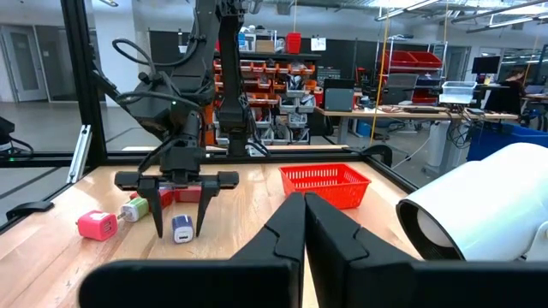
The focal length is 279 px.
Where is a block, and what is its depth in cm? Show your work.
Pixel: (181, 230)
Opposite edges: (181, 215), (184, 242)
Size in the image = √((184 − 181)² + (242 − 215)²) = 27 px
Physical size ≈ 4.2 cm
Distance = focal length × physical size ÷ size in the image = 279 × 4.2 ÷ 27 = 43.4 cm
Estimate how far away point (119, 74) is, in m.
4.407
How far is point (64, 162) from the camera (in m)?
0.733
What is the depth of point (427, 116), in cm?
250.1
